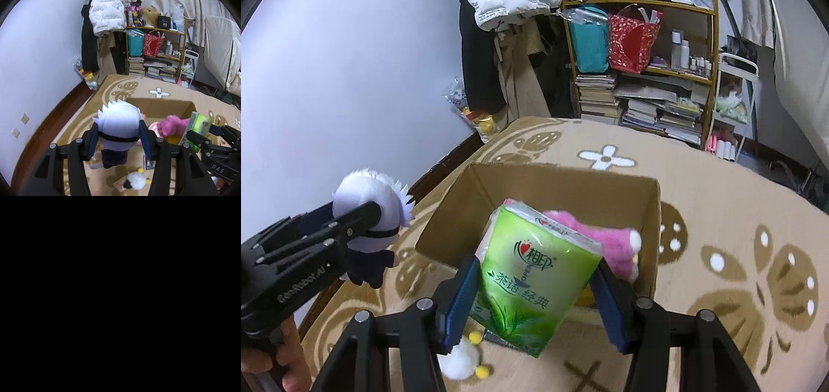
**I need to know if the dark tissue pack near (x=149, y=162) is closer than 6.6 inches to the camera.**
No

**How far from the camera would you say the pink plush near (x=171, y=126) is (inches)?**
8.5 inches

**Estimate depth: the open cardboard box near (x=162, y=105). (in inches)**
11.4 inches

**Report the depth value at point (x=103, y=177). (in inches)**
8.1 inches

